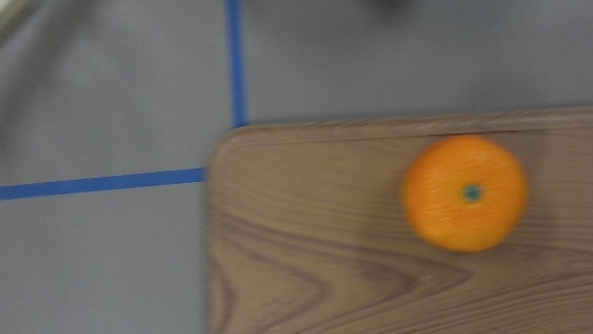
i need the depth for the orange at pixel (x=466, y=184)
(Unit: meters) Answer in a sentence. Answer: Measured from the camera, the orange at pixel (x=466, y=184) is 0.257 meters away.
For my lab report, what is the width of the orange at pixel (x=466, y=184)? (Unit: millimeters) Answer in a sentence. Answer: The orange at pixel (x=466, y=184) is approximately 68 millimeters in width.
